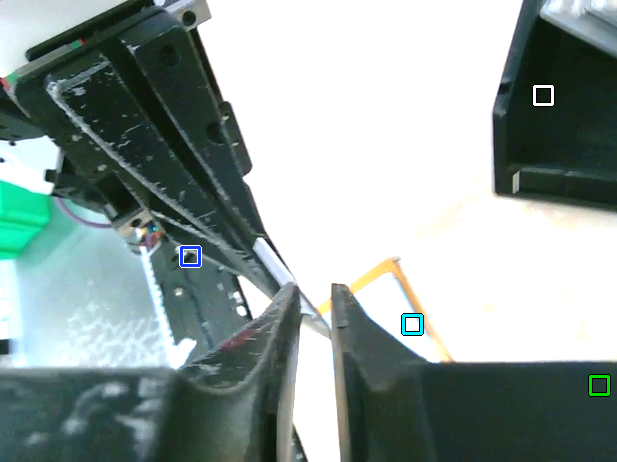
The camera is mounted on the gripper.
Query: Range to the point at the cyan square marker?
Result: 0.329 m.
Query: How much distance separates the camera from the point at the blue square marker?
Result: 0.505 m.
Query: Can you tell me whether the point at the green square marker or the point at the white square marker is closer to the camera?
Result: The point at the green square marker.
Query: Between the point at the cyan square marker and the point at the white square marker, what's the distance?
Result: 0.200 m.
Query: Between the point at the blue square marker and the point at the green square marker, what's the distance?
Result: 0.501 m.
